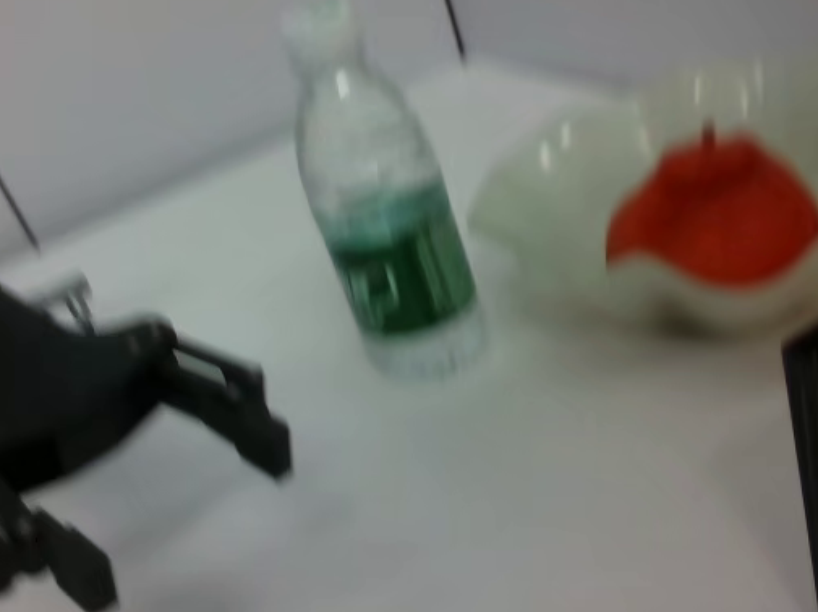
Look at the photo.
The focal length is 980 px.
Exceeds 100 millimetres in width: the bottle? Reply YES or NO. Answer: NO
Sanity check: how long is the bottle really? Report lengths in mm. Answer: 172 millimetres
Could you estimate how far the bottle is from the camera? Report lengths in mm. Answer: 400 millimetres
